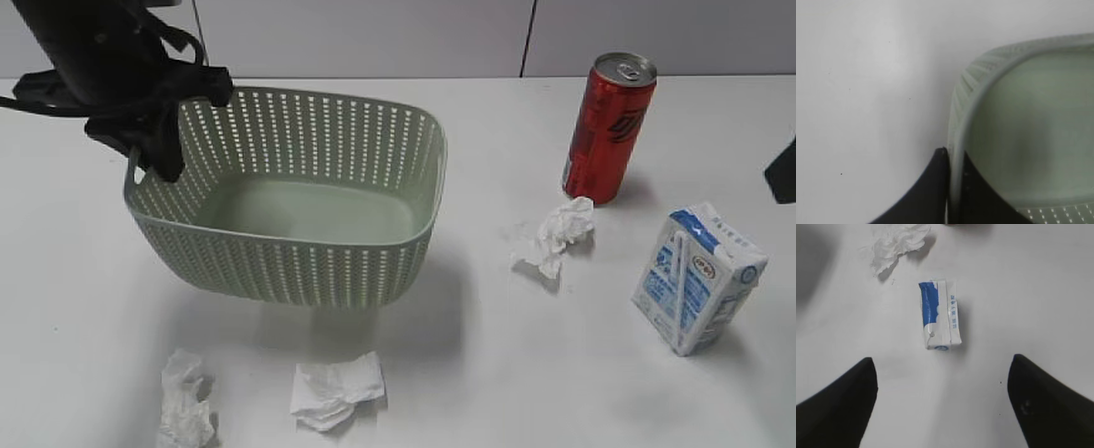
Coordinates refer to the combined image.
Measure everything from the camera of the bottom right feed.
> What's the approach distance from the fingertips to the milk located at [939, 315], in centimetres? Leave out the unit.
9.8
